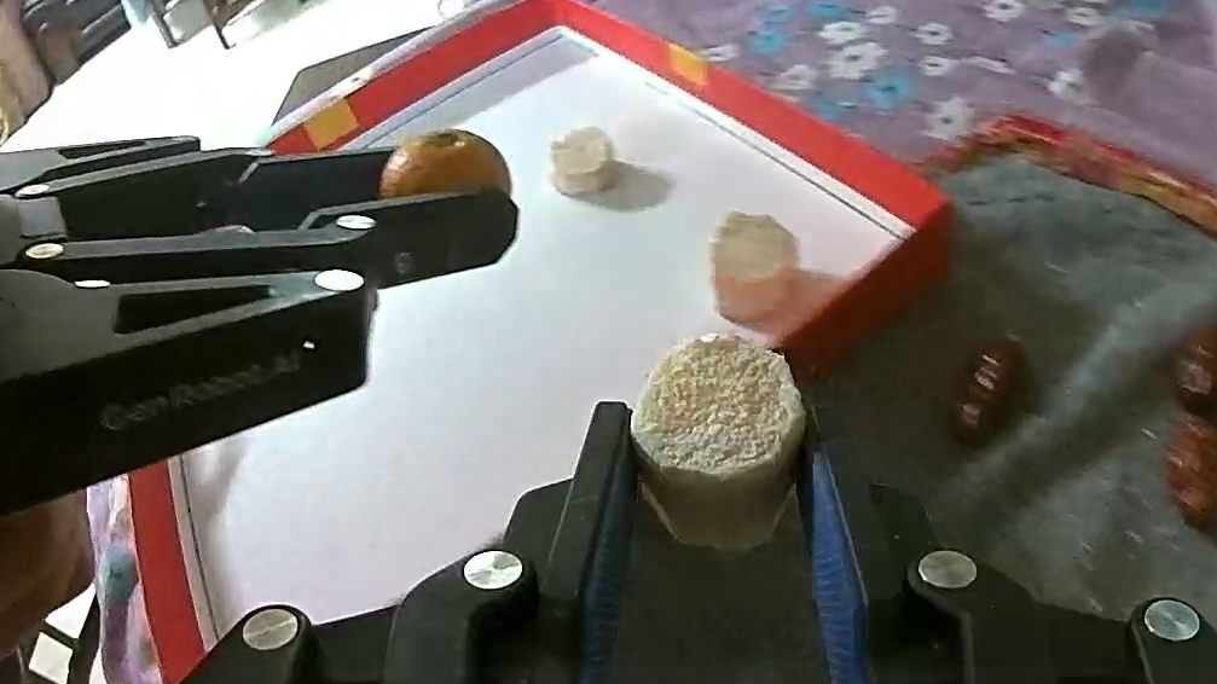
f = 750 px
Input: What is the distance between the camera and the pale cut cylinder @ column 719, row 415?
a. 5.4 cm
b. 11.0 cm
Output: b
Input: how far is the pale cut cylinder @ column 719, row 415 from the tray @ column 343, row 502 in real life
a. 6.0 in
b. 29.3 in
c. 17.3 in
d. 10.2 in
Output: a
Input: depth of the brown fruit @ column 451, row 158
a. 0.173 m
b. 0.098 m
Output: a
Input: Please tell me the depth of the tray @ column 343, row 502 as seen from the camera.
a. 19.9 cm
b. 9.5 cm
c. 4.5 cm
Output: a
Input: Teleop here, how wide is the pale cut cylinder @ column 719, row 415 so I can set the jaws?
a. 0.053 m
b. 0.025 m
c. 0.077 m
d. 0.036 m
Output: b
